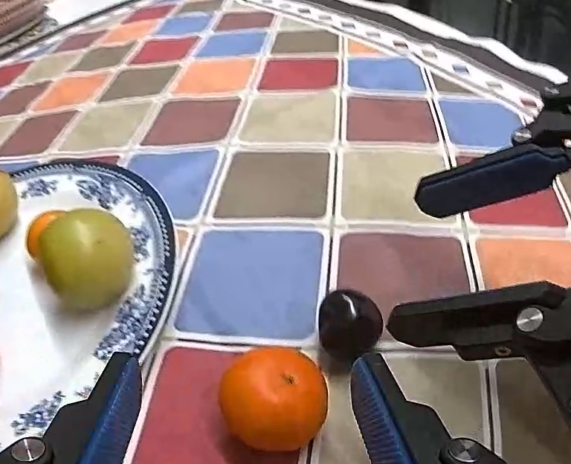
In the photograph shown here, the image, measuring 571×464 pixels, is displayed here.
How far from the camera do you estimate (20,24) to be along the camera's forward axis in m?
0.596

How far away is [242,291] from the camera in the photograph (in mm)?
223

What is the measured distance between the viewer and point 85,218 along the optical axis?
20.0 cm

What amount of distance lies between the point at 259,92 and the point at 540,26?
1.162 m

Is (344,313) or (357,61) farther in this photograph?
(357,61)

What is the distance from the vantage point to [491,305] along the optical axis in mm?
111

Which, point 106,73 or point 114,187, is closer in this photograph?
point 114,187

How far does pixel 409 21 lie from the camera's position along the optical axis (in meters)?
0.465

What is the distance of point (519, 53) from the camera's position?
1.201 meters

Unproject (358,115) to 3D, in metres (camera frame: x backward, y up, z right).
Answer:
(-0.329, 0.086, 0.055)

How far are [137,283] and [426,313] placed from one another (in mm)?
146

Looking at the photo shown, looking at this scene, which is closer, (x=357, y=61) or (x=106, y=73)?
(x=357, y=61)

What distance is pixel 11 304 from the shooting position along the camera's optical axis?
0.221m

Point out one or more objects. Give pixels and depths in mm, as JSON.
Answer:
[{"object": "small orange", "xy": [44, 231], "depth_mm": 194}]

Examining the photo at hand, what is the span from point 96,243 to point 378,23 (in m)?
0.408

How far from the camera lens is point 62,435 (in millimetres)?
79

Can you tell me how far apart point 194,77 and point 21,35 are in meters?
0.443

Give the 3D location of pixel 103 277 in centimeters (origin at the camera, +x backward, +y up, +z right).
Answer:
(-19.5, -2.0, -8.2)
